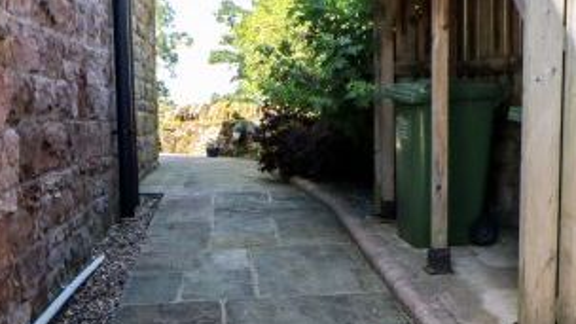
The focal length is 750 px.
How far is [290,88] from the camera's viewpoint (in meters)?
8.34

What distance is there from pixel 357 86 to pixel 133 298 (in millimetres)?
3017

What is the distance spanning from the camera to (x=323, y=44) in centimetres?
769

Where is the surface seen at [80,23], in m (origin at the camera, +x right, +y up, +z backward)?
(-1.36, 0.91, -5.11)

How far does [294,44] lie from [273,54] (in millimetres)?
529

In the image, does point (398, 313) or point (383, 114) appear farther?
point (383, 114)

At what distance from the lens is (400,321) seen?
4100 millimetres

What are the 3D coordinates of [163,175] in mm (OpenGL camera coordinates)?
(-1787, -200, -11078)

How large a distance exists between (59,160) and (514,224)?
11.6ft

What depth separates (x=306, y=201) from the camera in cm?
823

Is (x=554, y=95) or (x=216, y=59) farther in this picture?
(x=216, y=59)

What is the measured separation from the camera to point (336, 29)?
7.72 m

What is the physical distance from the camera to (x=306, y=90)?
8.14 m

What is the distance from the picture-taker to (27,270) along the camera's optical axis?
3.58 metres

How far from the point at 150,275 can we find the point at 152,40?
8049mm

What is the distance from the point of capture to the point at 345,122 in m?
8.05

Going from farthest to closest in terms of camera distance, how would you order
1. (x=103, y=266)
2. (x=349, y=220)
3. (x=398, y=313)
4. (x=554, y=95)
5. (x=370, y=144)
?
(x=370, y=144), (x=349, y=220), (x=103, y=266), (x=398, y=313), (x=554, y=95)

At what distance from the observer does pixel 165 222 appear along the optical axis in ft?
23.4

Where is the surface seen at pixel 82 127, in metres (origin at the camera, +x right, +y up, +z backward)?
(-1.36, 0.22, -5.11)

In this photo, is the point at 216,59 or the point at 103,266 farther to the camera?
the point at 216,59

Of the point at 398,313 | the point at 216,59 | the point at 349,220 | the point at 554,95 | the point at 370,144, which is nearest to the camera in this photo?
the point at 554,95

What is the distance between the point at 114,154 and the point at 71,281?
2479mm

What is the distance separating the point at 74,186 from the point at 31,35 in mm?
1342
